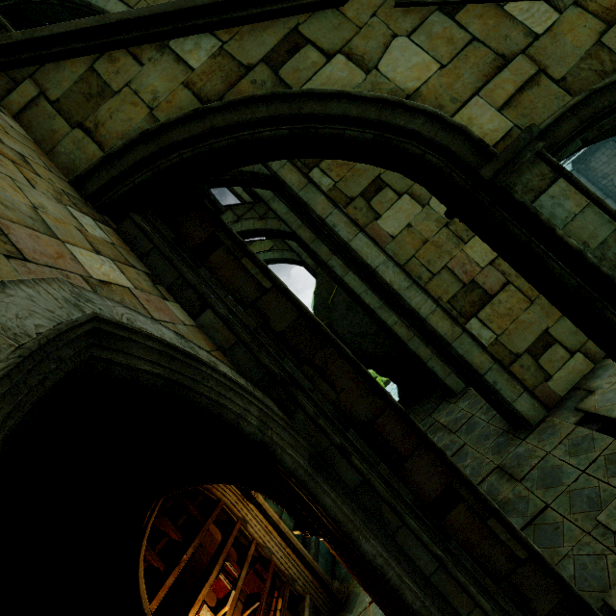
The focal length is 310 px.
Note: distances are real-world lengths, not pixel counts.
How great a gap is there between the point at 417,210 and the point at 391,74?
14.6 ft

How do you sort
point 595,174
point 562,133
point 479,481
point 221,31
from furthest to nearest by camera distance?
point 595,174, point 479,481, point 221,31, point 562,133

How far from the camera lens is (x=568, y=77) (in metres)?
3.39

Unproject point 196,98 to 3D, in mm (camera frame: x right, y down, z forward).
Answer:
(-1335, -2514, 3699)

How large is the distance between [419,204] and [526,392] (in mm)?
5016

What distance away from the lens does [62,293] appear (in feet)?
5.58

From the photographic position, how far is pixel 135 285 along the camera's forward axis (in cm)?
286

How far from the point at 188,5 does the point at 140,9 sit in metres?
0.59

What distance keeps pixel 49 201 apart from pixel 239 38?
9.60 ft

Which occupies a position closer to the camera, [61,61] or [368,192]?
[61,61]

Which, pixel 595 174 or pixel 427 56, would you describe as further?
pixel 595 174

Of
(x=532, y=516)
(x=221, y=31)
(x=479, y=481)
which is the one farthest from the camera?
(x=479, y=481)

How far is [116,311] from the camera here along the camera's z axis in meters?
2.04

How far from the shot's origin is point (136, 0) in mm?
8914

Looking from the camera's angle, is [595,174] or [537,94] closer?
[537,94]

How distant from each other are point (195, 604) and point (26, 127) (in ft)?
23.3

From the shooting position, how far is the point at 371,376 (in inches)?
133

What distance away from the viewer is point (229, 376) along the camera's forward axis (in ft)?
8.93

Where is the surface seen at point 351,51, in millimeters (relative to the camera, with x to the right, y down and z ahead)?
(514, -3012, 3617)

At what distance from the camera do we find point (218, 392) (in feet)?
8.59

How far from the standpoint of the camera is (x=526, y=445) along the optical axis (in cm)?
655

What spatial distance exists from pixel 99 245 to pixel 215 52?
9.16 ft

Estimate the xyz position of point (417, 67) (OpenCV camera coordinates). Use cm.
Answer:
(125, -276, 354)
